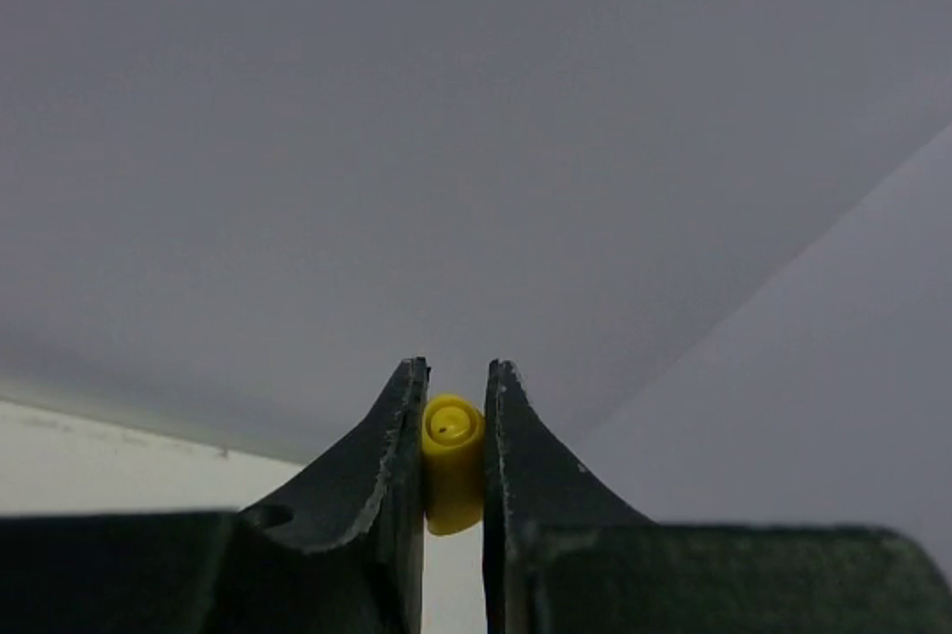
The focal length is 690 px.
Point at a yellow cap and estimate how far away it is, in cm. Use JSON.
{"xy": [451, 422], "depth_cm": 12.4}
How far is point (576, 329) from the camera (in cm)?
81.2
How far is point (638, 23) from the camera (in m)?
0.56
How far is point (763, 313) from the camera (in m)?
0.90
